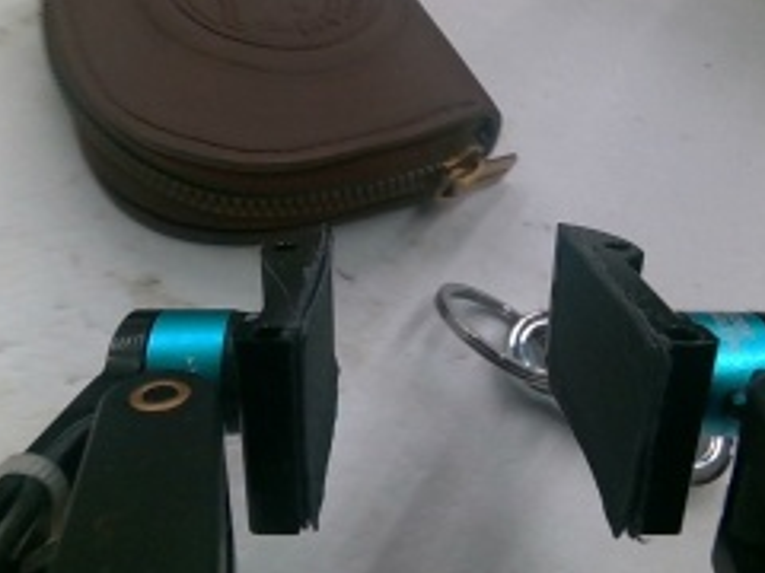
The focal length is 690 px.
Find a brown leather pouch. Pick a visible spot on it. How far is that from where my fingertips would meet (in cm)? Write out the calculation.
Where the fingertips would meet: at (441, 323), depth: about 11.4 cm
Brown leather pouch: at (282, 106), depth: about 13.7 cm
Forward = object depth - fingertip depth = 13.7 - 11.4 = 2.3 cm
Right of the fingertips: about -3.0 cm
Down from the fingertips: about -4.1 cm
Straight-line distance = sqrt(forward^2 + right^2 + down^2) = sqrt(2.3^2 + (-3.0)^2 + (-4.1)^2) = 5.6 cm
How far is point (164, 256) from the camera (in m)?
0.144
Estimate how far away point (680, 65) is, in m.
0.229
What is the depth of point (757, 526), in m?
0.068
